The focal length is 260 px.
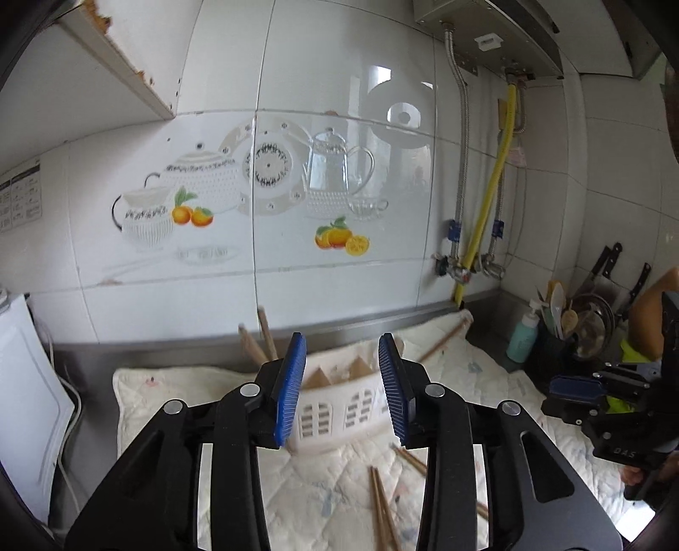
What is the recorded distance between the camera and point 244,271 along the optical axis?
393mm

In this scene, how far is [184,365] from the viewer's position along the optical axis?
1.213 feet

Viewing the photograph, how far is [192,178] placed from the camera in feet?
1.031

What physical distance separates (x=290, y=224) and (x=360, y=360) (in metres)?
0.232

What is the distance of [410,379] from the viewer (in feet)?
0.283

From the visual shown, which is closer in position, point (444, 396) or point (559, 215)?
point (444, 396)

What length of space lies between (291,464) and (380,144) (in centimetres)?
52.6

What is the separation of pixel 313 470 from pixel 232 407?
32.3 centimetres

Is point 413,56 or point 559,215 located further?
point 559,215

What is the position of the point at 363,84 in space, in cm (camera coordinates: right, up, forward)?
(3.7, 32.1, 35.8)

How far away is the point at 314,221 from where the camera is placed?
0.411m

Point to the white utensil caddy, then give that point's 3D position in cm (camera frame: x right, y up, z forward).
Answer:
(340,407), at (-0.3, -16.9, 30.0)

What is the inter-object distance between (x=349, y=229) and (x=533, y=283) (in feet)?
1.740

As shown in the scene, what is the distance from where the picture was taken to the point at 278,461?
29.7 centimetres

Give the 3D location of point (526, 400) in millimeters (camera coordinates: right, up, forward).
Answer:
(375, -257, 386)

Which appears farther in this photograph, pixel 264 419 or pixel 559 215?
pixel 559 215

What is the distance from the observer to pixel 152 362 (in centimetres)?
34.6

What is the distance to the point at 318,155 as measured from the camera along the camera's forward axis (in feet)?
1.235
